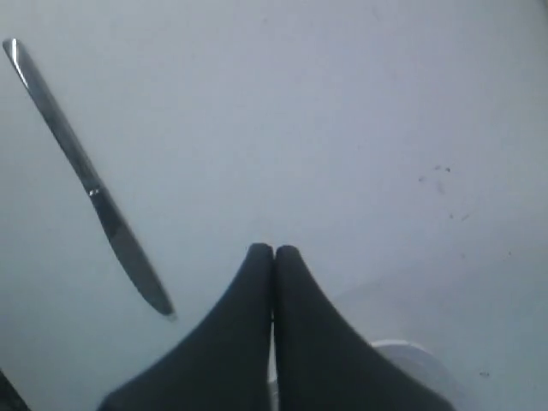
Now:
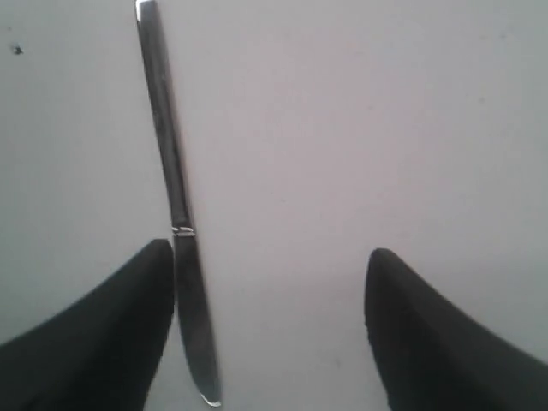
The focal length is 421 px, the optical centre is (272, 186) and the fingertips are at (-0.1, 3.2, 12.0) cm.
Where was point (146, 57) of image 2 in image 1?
[26, 79]
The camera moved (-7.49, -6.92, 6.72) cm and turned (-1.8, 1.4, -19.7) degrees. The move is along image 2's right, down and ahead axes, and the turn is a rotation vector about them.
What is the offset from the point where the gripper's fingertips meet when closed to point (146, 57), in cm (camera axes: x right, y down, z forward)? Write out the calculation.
Match in image 1: (26, 79)
Lens distortion: small
Without the rotation = (26, 79) rotated by (1.8, -1.4, 19.7) degrees = (64, -17)
Parallax in x = 64 - 146 = -82 px
Pixels from centre = 64 - 272 = -208 px
Depth = (focal length * move right - pixels from centre * move ahead) / parallax = (421 * (-7.49) - (-208) * 6.72) / (-82) = (-3153.29 - (-1397.76)) / (-82) = -1755.53 / (-82) = 21.4 cm
Right of the camera = (x - centre x) * depth / focal length = (146 - 272) * 21.4 / 421 = -6.4 cm
Down from the camera = (y - centre y) * depth / focal length = (57 - 186) * 21.4 / 421 = -6.6 cm
Offset = (right, down, depth) - fingertips = (-6.4, -6.6, 21.4) - (-0.1, 3.2, 12.0) = (-6.3, -9.8, 9.4) cm
Would closing now pinch that exact spot? no
